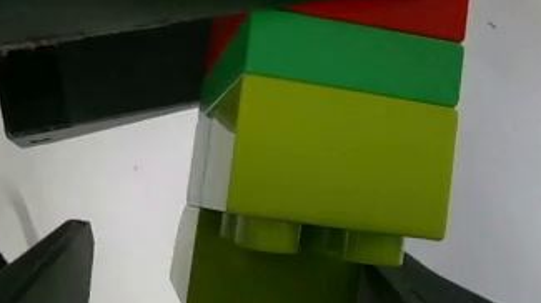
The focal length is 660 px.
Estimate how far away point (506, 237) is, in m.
0.247
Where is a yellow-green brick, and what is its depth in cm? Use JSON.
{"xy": [300, 152], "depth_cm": 9.0}
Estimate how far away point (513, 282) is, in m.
0.243
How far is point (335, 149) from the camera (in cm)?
9.0
